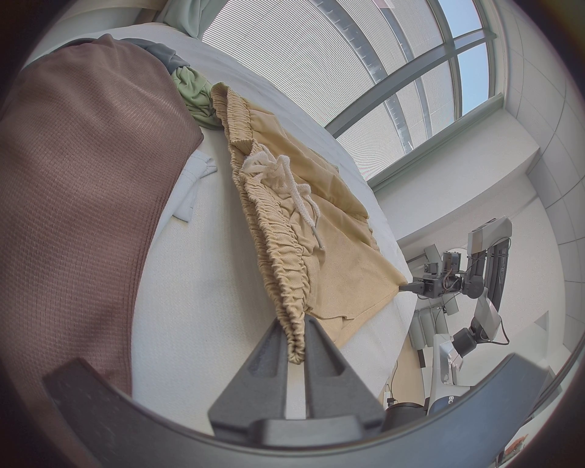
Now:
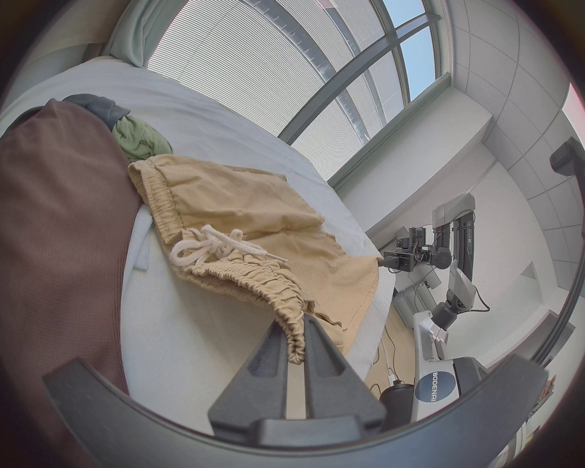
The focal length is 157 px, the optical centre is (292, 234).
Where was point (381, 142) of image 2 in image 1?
[424, 153]
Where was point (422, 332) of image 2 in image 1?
[441, 354]
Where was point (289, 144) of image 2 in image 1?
[334, 138]
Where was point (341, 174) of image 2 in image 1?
[378, 179]
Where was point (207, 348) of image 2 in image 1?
[248, 334]
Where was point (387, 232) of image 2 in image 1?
[416, 247]
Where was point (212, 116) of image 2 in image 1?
[265, 95]
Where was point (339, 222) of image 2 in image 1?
[376, 225]
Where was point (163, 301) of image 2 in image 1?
[203, 263]
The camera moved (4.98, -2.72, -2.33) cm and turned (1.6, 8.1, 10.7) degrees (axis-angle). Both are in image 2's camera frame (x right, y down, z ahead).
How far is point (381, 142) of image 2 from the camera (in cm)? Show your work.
Match in image 1: (424, 153)
Lens distortion: too large to triangulate
Estimated depth ≈ 171.8 cm
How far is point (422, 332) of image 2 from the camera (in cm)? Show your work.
Match in image 1: (441, 354)
Lens distortion: too large to triangulate
Estimated depth ≈ 32.4 cm
